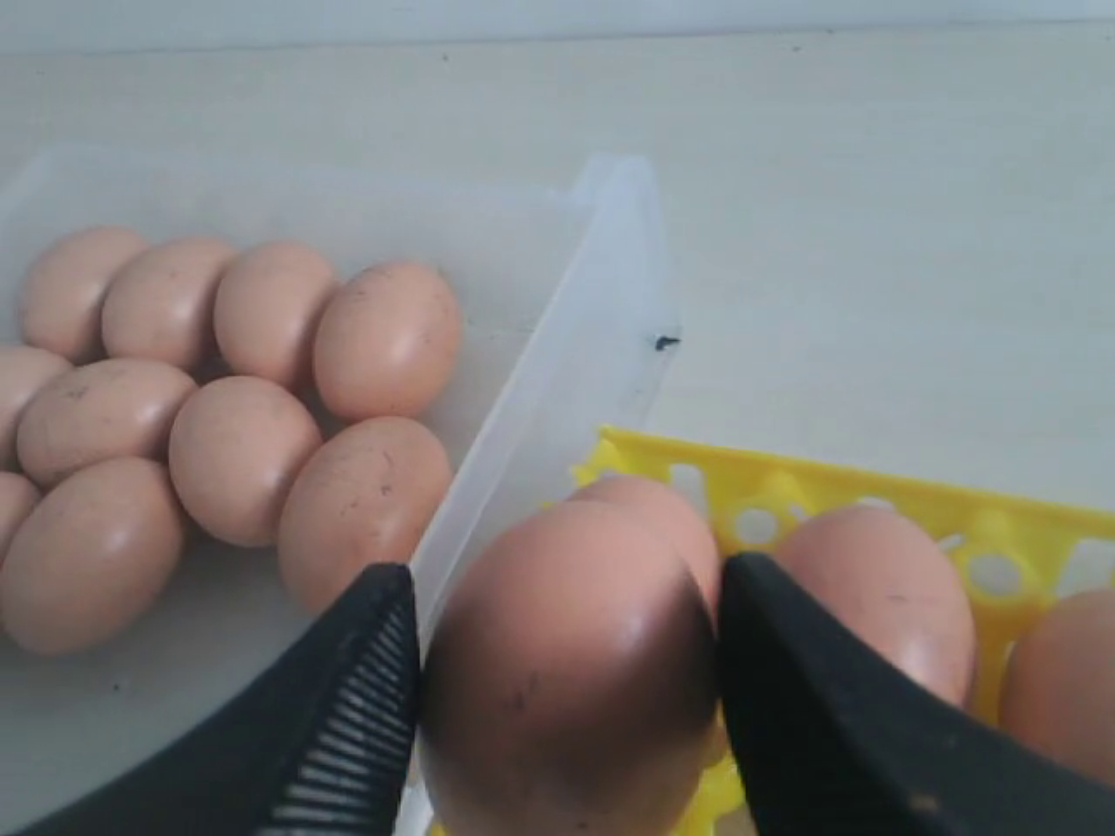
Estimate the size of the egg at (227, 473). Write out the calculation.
Real size: about 4.5 cm
Opposite edges: (202, 526), (271, 382)
Size in the image = sqrt((271 - 202)^2 + (526 - 382)^2) = 160 px
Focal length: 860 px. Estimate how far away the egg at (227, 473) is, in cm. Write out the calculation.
Depth = focal length * real size / size in the image = 860 * 4.5 / 160 = 24.2 cm
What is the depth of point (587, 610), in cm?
10.8
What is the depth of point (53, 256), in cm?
31.2
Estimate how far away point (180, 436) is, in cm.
24.6
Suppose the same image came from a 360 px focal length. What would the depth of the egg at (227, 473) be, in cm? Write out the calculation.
Depth = focal length * real size / size in the image = 360 * 4.5 / 160 = 10.1 cm
